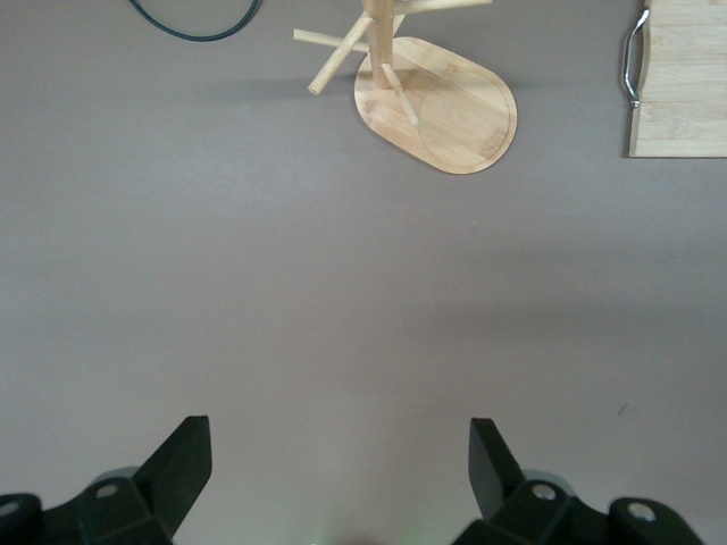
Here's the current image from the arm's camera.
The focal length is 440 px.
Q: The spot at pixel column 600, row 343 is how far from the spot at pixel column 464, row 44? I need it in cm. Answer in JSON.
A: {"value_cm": 45}
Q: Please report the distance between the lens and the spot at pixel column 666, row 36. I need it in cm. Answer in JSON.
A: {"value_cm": 54}
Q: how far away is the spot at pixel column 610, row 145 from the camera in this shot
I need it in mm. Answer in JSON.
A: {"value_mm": 575}
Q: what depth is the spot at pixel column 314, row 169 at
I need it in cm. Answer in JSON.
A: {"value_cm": 60}
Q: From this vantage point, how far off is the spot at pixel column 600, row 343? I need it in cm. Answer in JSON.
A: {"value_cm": 62}
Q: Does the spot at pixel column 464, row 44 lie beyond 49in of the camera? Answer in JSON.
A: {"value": false}
